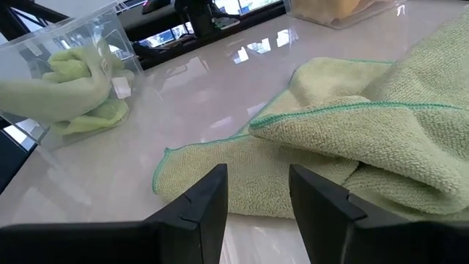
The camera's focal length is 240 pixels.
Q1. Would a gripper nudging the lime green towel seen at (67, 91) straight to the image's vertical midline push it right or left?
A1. right

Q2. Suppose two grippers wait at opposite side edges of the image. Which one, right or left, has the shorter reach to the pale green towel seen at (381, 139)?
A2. right

